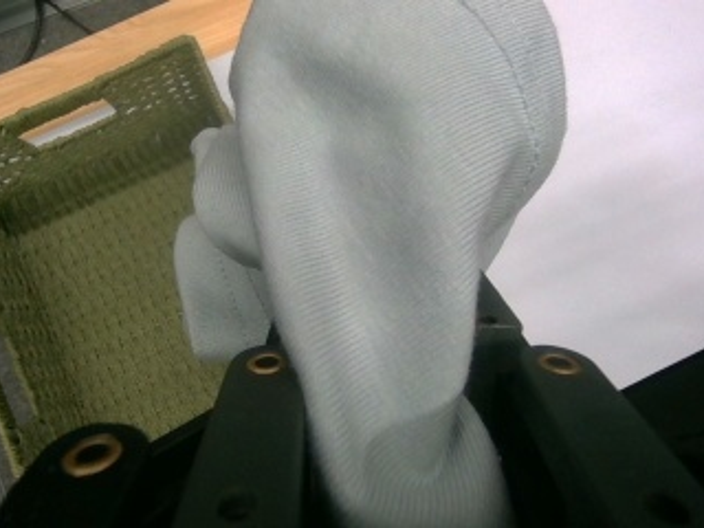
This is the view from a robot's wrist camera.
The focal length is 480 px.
depth from camera for the basket at x=60, y=273
Give it in centimeters. Number only. 47.3
Report the depth value at the garment at x=390, y=221. Give it in centimeters. Number only. 7.3
Can you measure the garment at x=390, y=221 to the basket at x=60, y=273? Give it in centimeters. Number only. 50.2
I want to know how far the point at x=636, y=157 is from the camera. Give it in centimeters. Number only. 51.1
